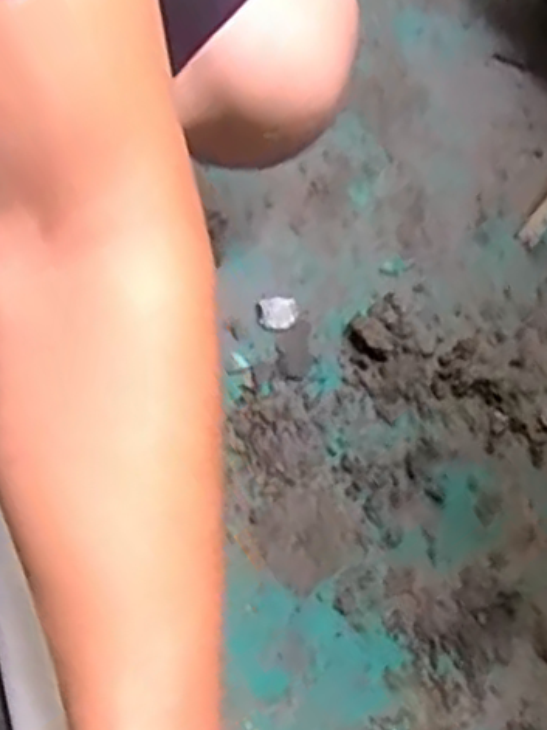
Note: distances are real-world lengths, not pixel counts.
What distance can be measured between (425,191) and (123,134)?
42.5 centimetres

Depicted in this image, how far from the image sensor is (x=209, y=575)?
33.3 cm

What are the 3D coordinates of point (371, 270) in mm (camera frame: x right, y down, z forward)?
(69, -65, 667)

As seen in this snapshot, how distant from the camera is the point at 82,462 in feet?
1.026

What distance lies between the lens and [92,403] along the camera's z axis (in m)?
0.312

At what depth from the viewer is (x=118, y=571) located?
0.312m

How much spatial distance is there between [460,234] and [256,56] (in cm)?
26.4

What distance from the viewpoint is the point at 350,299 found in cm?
65.5

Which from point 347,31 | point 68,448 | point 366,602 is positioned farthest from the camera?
point 366,602

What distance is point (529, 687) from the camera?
1.683 feet

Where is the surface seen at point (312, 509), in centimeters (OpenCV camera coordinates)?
(2.4, 8.9, 58.2)

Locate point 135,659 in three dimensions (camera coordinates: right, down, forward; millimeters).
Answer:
(-46, 98, 315)

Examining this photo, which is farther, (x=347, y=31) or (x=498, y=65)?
(x=498, y=65)

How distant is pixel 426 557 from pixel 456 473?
0.060 metres

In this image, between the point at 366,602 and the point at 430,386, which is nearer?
the point at 366,602

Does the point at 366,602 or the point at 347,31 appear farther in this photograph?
the point at 366,602

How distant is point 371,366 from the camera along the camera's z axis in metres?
0.627

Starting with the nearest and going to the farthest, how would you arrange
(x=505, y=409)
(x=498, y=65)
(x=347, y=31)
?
(x=347, y=31) < (x=505, y=409) < (x=498, y=65)

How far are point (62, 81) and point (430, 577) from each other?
37.0cm

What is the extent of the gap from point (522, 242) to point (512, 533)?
223 millimetres

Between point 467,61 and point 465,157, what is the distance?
0.103 m

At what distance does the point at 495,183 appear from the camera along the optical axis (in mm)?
697

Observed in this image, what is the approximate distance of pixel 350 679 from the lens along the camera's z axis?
0.524 metres
